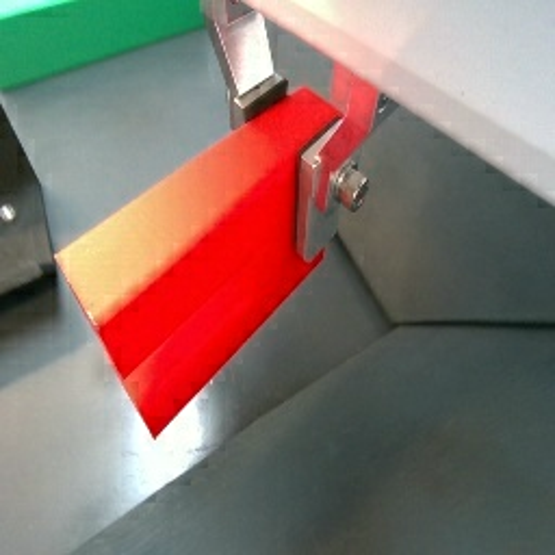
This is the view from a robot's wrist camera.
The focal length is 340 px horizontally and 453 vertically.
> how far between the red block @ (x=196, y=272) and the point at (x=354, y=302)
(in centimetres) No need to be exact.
Approximately 17 centimetres.
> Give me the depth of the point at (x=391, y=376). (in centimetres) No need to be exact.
Approximately 20 centimetres.
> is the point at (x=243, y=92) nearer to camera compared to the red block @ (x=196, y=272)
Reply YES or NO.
NO.
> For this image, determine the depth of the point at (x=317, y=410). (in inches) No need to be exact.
Approximately 8 inches.
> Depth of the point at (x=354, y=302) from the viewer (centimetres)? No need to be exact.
Approximately 26 centimetres.
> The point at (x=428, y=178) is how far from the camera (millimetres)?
Approximately 232 millimetres.
